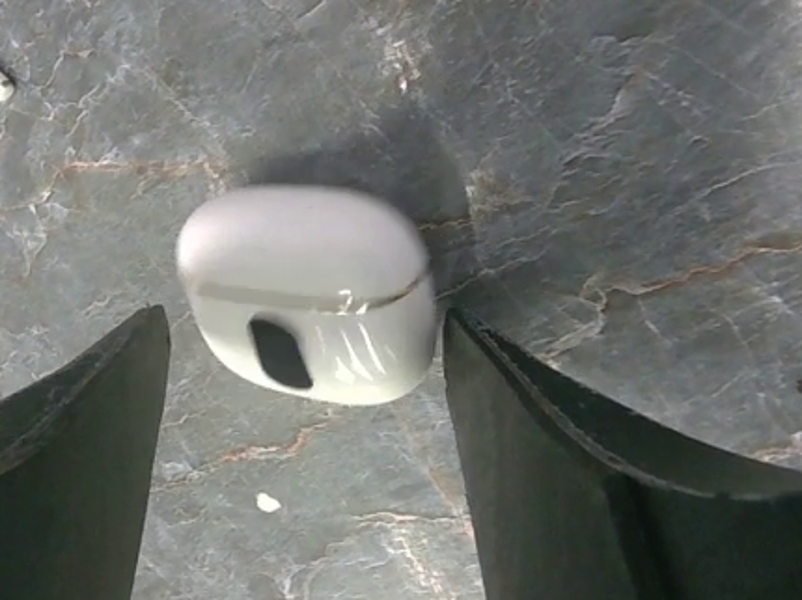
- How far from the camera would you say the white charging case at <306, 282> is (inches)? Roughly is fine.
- The white charging case at <306, 282> lies at roughly 5 inches from the camera.
